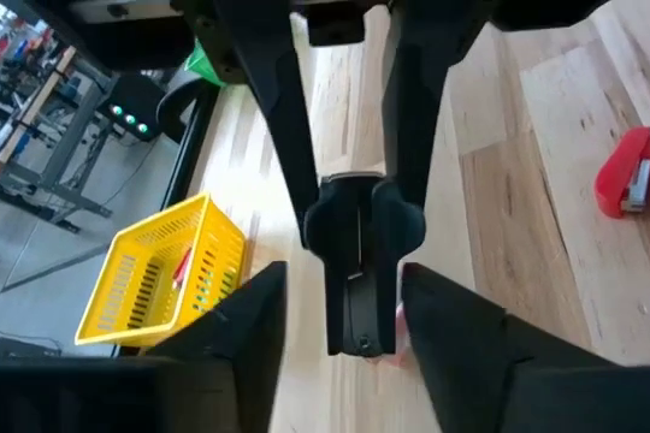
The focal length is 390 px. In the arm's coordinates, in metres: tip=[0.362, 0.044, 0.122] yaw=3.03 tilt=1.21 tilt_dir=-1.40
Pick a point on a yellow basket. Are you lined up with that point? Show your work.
Yellow basket: pixel (139, 310)
Going straight down, the gripper lands at: (348, 288)
Error right in the picture ≈ -0.296 m
Error up in the picture ≈ 0.141 m (measured parallel to the ground, though from here the point appears below the landing spot)
Picture right, in the arm's axes = (cos(yaw), sin(yaw)) = (cos(3.03), sin(3.03)) = (-0.994, 0.111)
Picture up, in the arm's axes = (-sin(yaw), cos(yaw)) = (-0.111, -0.994)
Move = error right · picture right + error up · picture up = -0.296 · (-0.994, 0.111) + 0.141 · (-0.111, -0.994) = (0.279, -0.173) m
Goal = tip + move = (0.362, 0.044) + (0.279, -0.173) = (0.641, -0.129) m
Distance to move = √(0.279² + (-0.173)²) = 0.328 m
Lined up (within 0.02 m)? 0.328 ≥ 0.02, so no
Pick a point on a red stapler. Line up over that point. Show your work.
Red stapler: pixel (637, 164)
Going straight down, the gripper lands at: (348, 288)
Error right in the picture ≈ 0.098 m
Error up in the picture ≈ 0.072 m
Picture right, in the arm's axes = (cos(yaw), sin(yaw)) = (cos(3.03), sin(3.03)) = (-0.994, 0.111)
Picture up, in the arm's axes = (-sin(yaw), cos(yaw)) = (-0.111, -0.994)
Move = error right · picture right + error up · picture up = 0.098 · (-0.994, 0.111) + 0.072 · (-0.111, -0.994) = (-0.105, -0.061) m
Goal = tip + move = (0.362, 0.044) + (-0.105, -0.061) = (0.257, -0.017) m
Distance to move = √((-0.105)² + (-0.061)²) = 0.121 m
Already lined up (within 0.02 m)? 0.121 ≥ 0.02, so no
